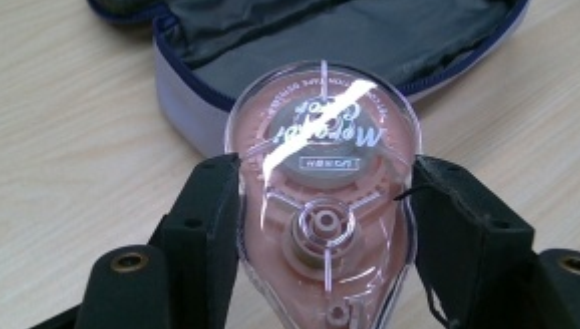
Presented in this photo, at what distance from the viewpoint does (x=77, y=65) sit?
25.8cm

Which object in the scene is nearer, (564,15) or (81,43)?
(81,43)

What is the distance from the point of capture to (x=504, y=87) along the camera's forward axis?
25.2 centimetres

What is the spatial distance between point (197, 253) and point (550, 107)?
0.240 meters

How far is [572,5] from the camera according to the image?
311mm

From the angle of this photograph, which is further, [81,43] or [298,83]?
[81,43]

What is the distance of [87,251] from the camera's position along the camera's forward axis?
0.183 meters

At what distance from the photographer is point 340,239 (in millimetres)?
89

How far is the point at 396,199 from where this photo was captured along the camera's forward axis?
0.097 meters

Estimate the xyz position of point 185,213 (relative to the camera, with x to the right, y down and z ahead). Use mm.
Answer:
(-18, 9, 75)

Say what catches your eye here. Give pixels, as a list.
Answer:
- clear pink correction-tape dispenser [324, 199]

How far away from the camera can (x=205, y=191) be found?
8.4cm

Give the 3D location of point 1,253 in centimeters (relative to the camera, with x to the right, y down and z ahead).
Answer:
(-12.3, 3.8, 18.2)

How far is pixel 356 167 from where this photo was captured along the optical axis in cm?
9.9

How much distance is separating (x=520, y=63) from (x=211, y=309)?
0.262 m

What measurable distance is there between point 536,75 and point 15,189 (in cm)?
29.0

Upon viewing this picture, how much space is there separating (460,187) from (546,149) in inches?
6.71

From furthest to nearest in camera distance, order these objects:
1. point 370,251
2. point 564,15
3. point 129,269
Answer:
1. point 564,15
2. point 370,251
3. point 129,269
